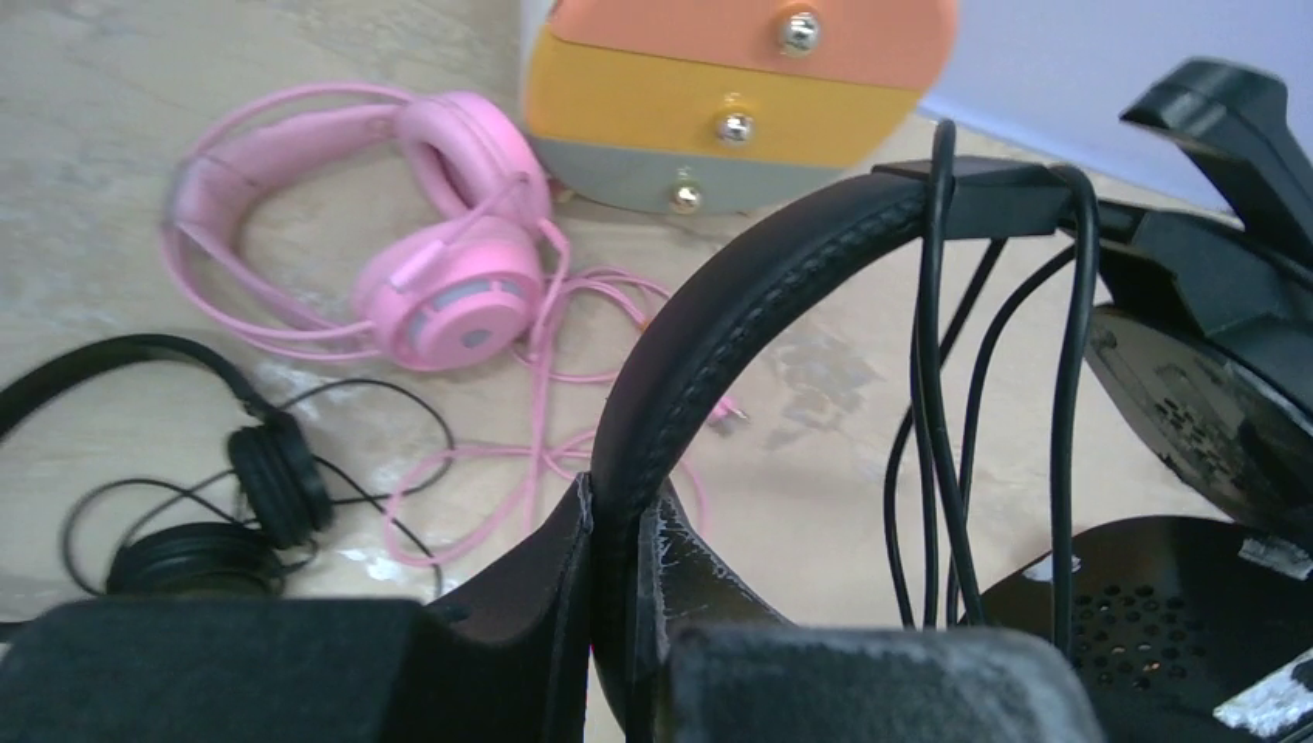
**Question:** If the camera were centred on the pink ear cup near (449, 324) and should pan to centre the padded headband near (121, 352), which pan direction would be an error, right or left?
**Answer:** right

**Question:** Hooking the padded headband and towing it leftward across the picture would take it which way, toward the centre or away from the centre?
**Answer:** away from the centre

